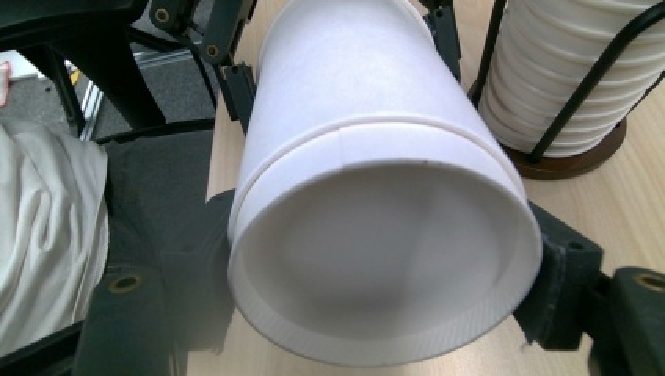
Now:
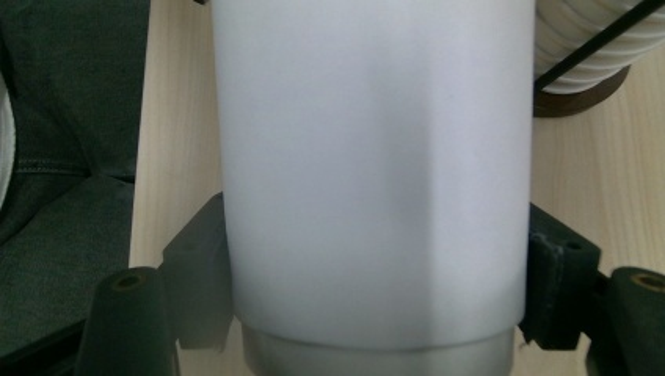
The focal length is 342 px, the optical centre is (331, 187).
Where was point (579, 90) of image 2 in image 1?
[580, 151]
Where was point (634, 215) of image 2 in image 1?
out of view
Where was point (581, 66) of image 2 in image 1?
[567, 130]
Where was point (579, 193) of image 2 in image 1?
[612, 246]
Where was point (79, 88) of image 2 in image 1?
[157, 204]
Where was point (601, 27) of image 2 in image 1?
[568, 97]
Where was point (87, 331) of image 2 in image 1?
on the gripper
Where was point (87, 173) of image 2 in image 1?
hidden
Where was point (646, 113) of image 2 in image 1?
[661, 164]
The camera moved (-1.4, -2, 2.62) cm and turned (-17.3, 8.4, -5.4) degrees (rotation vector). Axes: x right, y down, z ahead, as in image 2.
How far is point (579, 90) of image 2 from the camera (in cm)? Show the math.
Match in image 1: (580, 151)
Lens distortion: small
With the camera's turn undone = (580, 151) rotated by (17.3, -8.4, 5.4) degrees = (530, 70)
Parallax in x = 530 − 579 = -49 px
Pixels from centre = 530 − 331 = 199 px
Depth = (focal length × move right − pixels from centre × move ahead) / parallax = (342 × (-1.4) − 199 × 2.62) / (-49) = (-478.8 − 521.38) / (-49) = -1000.18 / (-49) = 20.4 cm
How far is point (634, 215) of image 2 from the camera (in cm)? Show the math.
Match in image 1: out of view, so can't triangulate
Depth ≈ 21.0 cm
